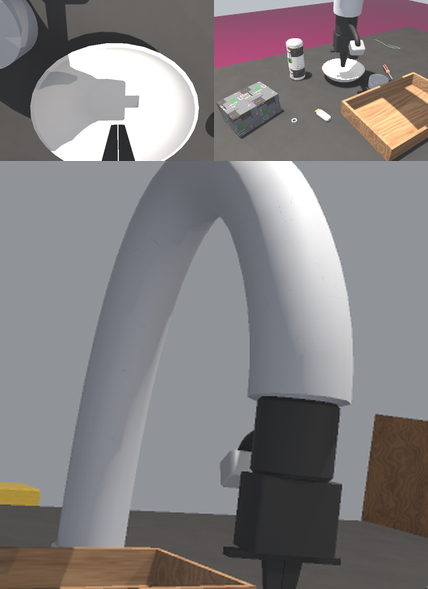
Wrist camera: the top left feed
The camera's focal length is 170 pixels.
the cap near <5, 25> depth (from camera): 11.4 cm
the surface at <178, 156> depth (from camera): 21.5 cm
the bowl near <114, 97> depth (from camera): 16.9 cm
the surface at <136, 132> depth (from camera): 18.6 cm
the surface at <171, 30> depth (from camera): 13.8 cm
